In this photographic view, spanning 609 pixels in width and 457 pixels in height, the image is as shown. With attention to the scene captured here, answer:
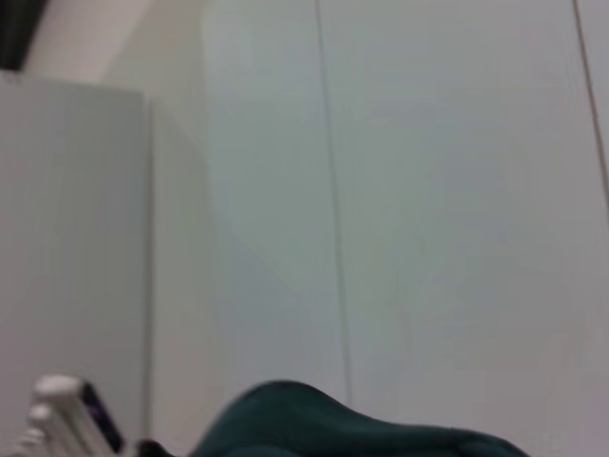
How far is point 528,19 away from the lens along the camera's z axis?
0.60m

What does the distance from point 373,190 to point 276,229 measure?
0.26m

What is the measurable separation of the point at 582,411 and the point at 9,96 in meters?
1.48

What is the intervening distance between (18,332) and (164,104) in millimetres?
662

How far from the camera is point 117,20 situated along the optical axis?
6.619 feet

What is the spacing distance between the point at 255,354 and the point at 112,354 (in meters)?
0.64

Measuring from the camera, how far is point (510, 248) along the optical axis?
611 millimetres

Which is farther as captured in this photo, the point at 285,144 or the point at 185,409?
the point at 185,409

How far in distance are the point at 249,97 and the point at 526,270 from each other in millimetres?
679

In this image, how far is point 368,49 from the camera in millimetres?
817

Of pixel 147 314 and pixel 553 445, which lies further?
pixel 147 314

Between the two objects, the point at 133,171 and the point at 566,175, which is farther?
the point at 133,171

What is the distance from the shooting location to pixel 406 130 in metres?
0.75

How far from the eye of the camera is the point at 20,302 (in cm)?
146.6

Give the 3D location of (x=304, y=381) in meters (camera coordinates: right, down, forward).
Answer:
(0.000, 0.230, 0.900)

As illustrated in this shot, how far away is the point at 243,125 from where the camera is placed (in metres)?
1.13

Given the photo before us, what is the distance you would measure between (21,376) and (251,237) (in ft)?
2.48

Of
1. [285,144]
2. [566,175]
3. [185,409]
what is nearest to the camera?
[566,175]

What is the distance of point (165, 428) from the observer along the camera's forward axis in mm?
1438

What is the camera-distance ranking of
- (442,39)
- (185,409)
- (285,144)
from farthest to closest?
(185,409)
(285,144)
(442,39)

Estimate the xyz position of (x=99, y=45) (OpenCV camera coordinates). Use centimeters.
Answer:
(-74.0, -66.1, 220.2)

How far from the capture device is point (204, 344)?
124.6cm

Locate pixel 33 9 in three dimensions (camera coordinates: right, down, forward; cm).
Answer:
(-160.4, -129.9, 361.2)
